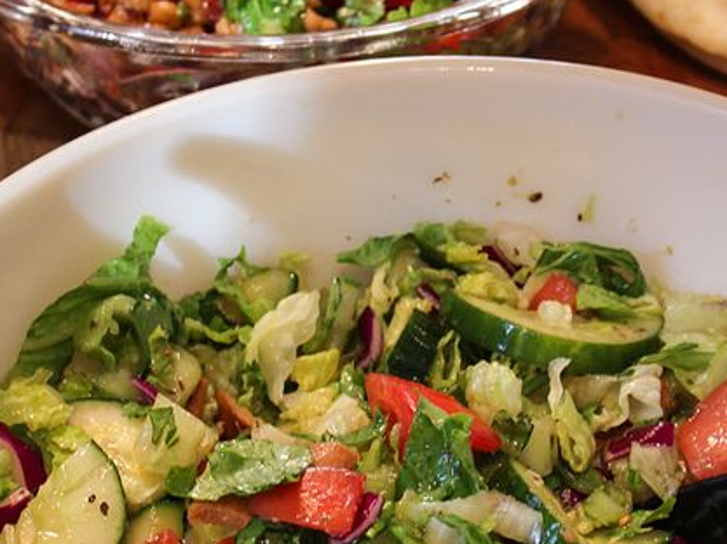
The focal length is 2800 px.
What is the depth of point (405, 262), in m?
0.68
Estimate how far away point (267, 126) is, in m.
0.68
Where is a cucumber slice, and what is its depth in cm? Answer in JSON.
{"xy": [551, 339], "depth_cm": 65.6}
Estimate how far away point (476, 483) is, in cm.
62.8
